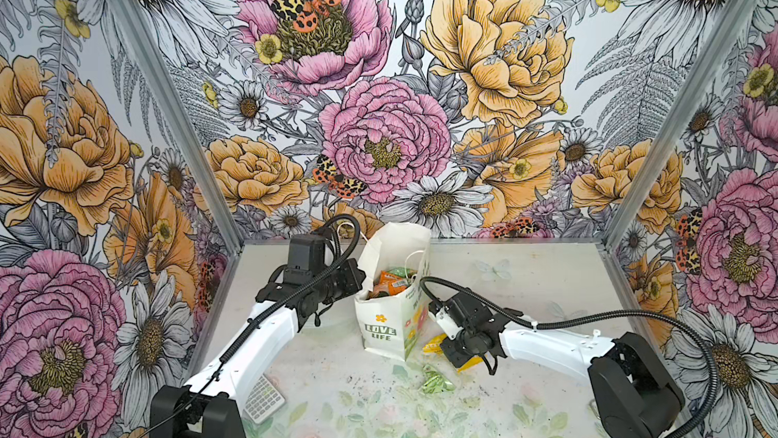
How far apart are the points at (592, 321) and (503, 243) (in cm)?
74.1
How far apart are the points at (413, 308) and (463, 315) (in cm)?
13.9
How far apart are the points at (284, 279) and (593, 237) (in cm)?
102.4
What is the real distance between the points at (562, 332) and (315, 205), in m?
0.829
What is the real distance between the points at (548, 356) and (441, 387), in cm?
36.9
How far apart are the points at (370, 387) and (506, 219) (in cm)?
65.8
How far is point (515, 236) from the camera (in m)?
1.279
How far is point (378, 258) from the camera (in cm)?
91.8
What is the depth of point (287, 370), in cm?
96.2
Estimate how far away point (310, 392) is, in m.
0.926
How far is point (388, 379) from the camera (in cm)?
95.2
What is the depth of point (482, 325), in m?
0.689
